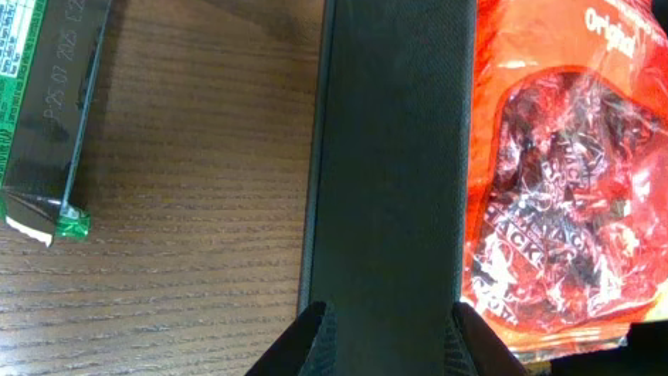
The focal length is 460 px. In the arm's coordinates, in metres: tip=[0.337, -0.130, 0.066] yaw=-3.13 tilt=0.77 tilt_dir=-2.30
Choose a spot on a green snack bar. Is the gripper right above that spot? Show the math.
Green snack bar: at (6, 136)
Spot straight below the gripper: (260, 274)
Error right in the image ≈ -0.071 m
Error up in the image ≈ 0.040 m
Image right, in the arm's axes = (cos(yaw), sin(yaw)) = (cos(-3.13), sin(-3.13)) = (-1.000, -0.012)
Image up, in the arm's axes = (-sin(yaw), cos(yaw)) = (0.012, -1.000)
Move = error right × image right + error up × image up = -0.071 × (-1.000, -0.012) + 0.040 × (0.012, -1.000) = (0.071, -0.039) m
Target = tip + move = (0.337, -0.130) + (0.071, -0.039) = (0.408, -0.169) m
Distance to move = √(0.071² + (-0.039)²) = 0.081 m
Lined up (within 0.02 m)? 0.081 ≥ 0.02, so no
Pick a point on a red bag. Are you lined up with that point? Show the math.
Red bag: at (579, 156)
Spot straight below the gripper: (260, 274)
Error right in the image ≈ 0.063 m
Error up in the image ≈ 0.039 m
Image right, in the arm's axes = (cos(yaw), sin(yaw)) = (cos(-3.13), sin(-3.13)) = (-1.000, -0.012)
Image up, in the arm's axes = (-sin(yaw), cos(yaw)) = (0.012, -1.000)
Move = error right × image right + error up × image up = 0.063 × (-1.000, -0.012) + 0.039 × (0.012, -1.000) = (-0.063, -0.040) m
Target = tip + move = (0.337, -0.130) + (-0.063, -0.040) = (0.274, -0.170) m
Distance to move = √((-0.063)² + (-0.040)²) = 0.075 m
Lined up (within 0.02 m)? 0.075 ≥ 0.02, so no
